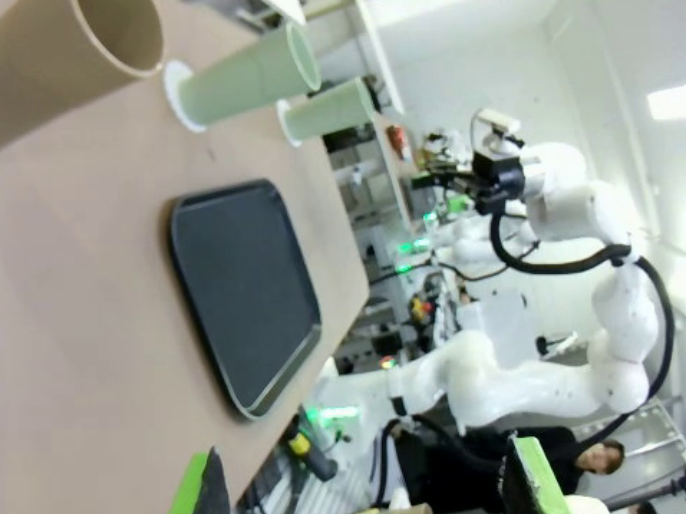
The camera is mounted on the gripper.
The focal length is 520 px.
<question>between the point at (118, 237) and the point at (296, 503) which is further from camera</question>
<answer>point at (296, 503)</answer>
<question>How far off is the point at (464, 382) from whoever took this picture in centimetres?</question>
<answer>100.2</answer>
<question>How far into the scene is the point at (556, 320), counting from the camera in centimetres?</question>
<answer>466.7</answer>
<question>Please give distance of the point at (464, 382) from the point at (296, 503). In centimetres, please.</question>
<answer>40.2</answer>
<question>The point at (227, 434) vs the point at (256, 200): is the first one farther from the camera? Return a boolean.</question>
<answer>False</answer>
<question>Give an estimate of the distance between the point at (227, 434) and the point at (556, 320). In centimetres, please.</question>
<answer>469.5</answer>
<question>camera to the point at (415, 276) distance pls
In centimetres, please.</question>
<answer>262.4</answer>
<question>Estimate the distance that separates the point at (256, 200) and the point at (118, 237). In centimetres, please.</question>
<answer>31.9</answer>
